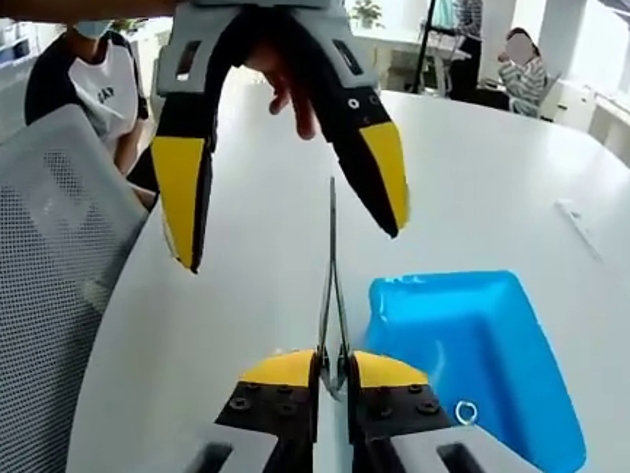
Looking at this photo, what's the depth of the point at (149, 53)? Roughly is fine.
256 centimeters
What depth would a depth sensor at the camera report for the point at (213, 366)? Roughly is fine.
20 centimeters
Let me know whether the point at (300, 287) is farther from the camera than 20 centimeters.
Yes
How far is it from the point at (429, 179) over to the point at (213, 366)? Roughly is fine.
35 centimeters
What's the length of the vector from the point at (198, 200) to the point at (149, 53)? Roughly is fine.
361 centimeters
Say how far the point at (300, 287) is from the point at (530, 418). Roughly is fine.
22 centimeters
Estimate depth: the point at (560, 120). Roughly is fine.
250 centimeters
